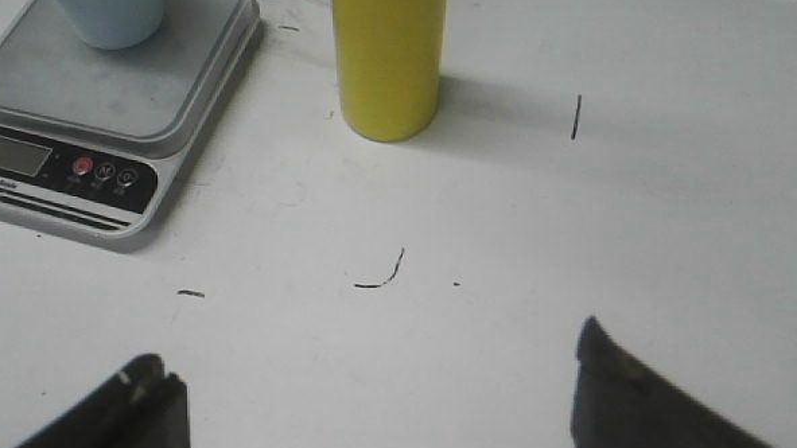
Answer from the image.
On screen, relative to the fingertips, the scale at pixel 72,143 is higher.
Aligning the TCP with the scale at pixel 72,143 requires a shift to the left.
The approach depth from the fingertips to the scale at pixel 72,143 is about 29.4 centimetres.
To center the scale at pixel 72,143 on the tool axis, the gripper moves 18.1 centimetres left and 3.0 centimetres down.
